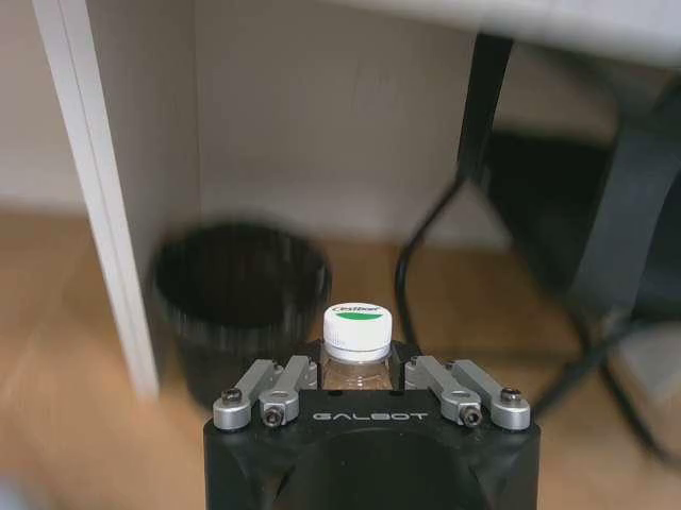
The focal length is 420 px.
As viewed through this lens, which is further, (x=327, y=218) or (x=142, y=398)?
(x=327, y=218)

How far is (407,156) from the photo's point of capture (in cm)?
97.5

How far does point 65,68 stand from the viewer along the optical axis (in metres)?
0.385

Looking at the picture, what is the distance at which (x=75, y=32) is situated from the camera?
14.47 inches

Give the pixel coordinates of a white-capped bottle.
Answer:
(356, 345)

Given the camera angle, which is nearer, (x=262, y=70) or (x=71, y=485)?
(x=71, y=485)

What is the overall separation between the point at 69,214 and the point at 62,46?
2.472ft

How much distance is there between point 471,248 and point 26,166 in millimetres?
1120

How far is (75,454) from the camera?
0.606m

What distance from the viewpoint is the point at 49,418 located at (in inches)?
25.21

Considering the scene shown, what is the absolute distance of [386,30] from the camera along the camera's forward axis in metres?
0.808

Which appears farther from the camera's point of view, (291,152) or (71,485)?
(291,152)

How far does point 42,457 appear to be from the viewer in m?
0.596

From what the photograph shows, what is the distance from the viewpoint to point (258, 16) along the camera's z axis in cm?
76.6

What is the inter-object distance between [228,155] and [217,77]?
0.170 metres

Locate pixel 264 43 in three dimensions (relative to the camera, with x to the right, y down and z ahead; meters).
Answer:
(-0.137, -0.414, 0.796)

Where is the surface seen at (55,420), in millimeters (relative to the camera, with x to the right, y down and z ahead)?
(-434, 253, 640)

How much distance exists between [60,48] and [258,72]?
50.1cm
